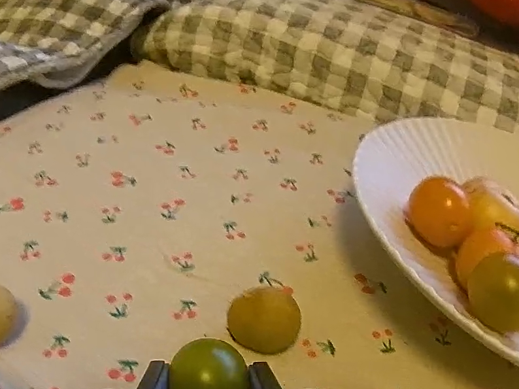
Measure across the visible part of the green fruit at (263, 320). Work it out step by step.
Physical size ≈ 3.0 cm
Edges: (227, 320), (301, 320)
Size in the image = 301 − 227 = 74 px
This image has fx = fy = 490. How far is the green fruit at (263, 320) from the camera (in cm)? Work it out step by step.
Depth = focal length × physical size / size in the image = 490 × 3.0 / 74 = 19.9 cm
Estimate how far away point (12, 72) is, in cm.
31.5
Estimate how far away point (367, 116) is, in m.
0.35
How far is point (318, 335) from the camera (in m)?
0.20
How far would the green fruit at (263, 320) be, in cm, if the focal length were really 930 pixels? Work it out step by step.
Depth = focal length × physical size / size in the image = 930 × 3.0 / 74 = 37.7 cm
